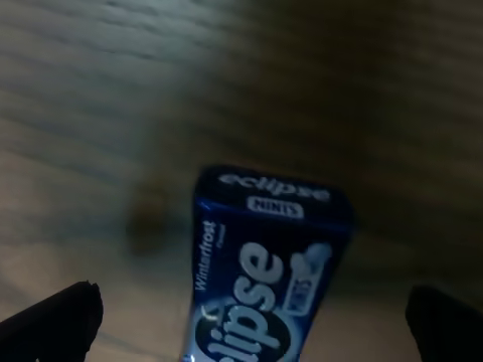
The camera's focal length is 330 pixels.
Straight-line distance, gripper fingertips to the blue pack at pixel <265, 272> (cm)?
The gap is 1.9cm.

